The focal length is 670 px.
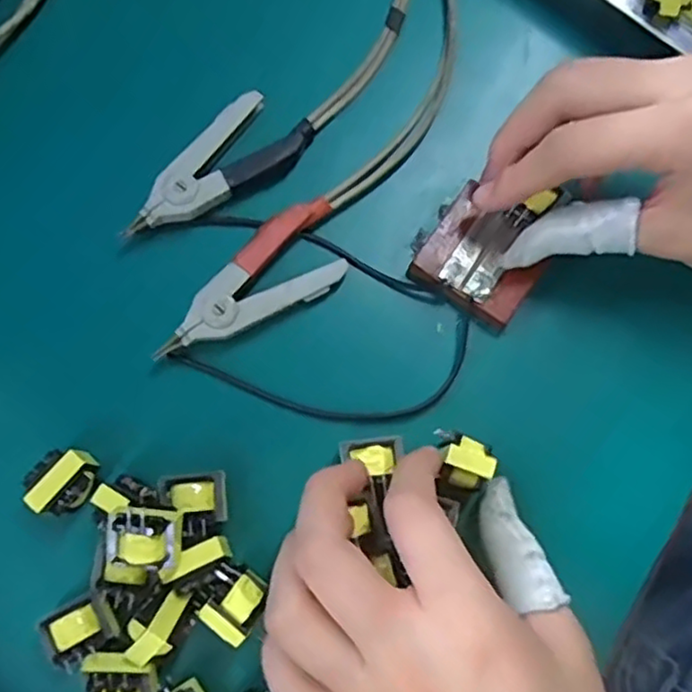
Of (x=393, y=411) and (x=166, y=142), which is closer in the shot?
(x=393, y=411)

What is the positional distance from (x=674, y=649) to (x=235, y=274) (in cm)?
32.6

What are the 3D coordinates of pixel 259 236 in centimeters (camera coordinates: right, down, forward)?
(-3.7, -4.6, 28.4)

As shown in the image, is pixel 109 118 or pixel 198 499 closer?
pixel 198 499

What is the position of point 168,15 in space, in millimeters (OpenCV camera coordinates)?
(-99, -184, 373)

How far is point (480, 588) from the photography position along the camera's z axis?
0.22 meters

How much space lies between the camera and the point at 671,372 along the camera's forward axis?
11.74 inches

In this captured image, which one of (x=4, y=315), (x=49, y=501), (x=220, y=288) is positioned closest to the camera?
(x=49, y=501)

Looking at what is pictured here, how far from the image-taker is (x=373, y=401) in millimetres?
291

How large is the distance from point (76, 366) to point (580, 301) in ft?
0.88

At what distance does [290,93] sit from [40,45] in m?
0.14

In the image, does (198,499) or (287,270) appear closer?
(198,499)

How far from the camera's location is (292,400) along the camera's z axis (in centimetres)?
28.7

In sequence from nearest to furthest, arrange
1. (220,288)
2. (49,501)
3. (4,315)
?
(49,501) < (220,288) < (4,315)

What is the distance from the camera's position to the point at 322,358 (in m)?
0.29

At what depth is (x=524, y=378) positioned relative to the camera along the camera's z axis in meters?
0.29

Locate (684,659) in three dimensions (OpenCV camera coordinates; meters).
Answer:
(0.192, 0.178, 0.383)

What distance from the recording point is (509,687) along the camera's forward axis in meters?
0.20

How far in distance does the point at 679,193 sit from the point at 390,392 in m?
0.14

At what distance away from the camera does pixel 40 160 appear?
38.1cm

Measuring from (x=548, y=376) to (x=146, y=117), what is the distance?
0.27m

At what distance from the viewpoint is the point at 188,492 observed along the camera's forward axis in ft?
0.85

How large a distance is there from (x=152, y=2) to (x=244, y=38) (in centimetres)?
5.3
